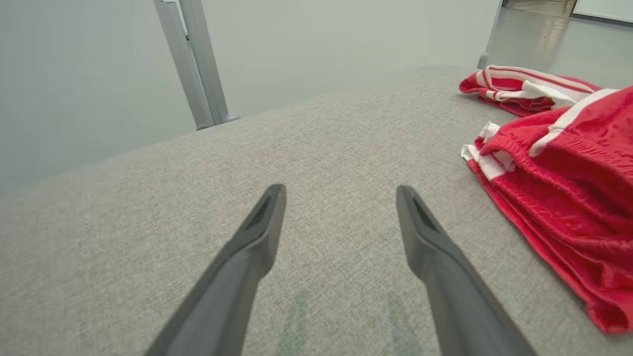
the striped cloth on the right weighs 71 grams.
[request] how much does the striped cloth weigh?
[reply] it weighs 71 grams.
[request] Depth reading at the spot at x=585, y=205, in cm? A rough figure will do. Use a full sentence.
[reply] The range from the camera to the spot at x=585, y=205 is 15 centimetres.
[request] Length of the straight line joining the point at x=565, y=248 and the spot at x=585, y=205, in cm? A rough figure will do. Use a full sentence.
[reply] Measured point to point, the point at x=565, y=248 and the spot at x=585, y=205 are 3 centimetres apart.
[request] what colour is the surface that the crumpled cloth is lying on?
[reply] grey
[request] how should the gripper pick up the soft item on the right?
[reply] pinch a raised fold of the cloth and lift it slowly so it doesn't slip out.
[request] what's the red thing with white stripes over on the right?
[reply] it's a piece of red and white fabric that looks like clothing.
